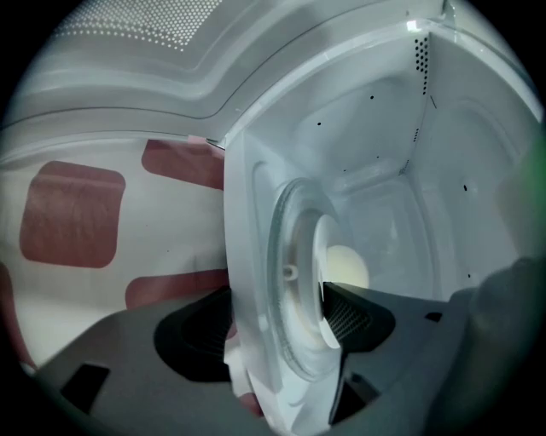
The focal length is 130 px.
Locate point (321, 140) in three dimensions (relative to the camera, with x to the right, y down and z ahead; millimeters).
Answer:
(58, -102, 140)

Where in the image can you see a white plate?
(321, 255)

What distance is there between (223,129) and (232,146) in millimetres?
20

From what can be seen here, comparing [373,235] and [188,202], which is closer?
[188,202]

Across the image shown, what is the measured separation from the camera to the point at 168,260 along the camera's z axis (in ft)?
0.241

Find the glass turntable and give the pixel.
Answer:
[293,280]

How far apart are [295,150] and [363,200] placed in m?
0.204

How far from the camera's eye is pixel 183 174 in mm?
96

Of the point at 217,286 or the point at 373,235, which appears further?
the point at 373,235

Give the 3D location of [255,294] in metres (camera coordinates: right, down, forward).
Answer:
(-0.011, 0.044, 0.071)

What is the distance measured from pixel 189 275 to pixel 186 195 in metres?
0.064

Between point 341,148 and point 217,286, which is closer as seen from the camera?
point 217,286

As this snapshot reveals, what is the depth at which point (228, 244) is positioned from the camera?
8.8 centimetres

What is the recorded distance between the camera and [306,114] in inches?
3.83

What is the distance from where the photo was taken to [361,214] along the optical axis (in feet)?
0.832

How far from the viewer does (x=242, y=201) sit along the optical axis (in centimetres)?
8.4

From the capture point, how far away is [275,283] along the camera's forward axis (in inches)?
3.11

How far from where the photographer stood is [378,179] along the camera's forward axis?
0.216 metres

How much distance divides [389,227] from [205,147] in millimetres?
335
